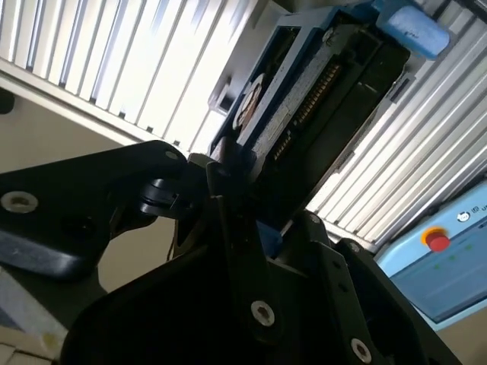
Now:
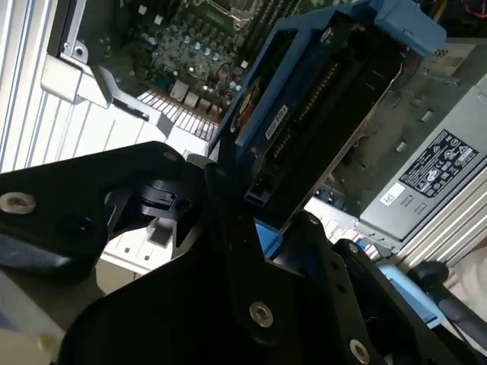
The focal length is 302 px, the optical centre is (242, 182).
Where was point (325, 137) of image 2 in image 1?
moved
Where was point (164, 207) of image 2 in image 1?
on the gripper
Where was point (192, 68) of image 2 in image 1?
out of view
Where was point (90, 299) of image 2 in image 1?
on the gripper
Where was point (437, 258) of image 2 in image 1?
out of view
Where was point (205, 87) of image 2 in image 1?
out of view
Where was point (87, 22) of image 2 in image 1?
out of view
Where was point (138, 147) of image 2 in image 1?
on the gripper
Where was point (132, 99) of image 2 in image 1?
out of view
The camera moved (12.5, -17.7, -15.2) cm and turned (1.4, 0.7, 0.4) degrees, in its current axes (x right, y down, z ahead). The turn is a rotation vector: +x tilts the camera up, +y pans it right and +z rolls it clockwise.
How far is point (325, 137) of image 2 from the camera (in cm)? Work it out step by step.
Match in image 1: it moved, so can't triangulate
Depth ~ 10.3 cm
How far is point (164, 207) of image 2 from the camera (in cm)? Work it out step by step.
Match in image 1: it moves with the camera, so can't triangulate
Depth ~ 10.5 cm
